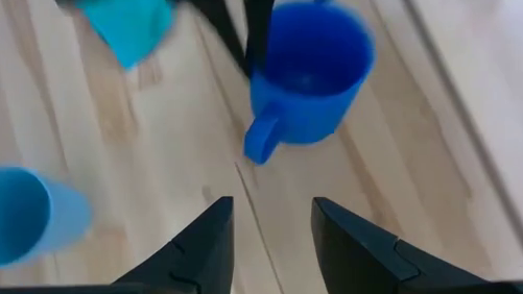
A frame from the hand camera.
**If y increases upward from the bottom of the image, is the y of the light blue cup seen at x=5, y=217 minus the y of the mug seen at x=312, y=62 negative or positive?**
Negative.

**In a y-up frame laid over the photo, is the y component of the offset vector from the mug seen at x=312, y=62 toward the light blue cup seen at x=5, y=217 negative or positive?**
Negative.

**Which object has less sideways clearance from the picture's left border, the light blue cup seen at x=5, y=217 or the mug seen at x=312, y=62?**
The light blue cup.

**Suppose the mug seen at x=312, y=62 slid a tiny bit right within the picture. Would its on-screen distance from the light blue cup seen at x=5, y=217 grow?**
Yes.

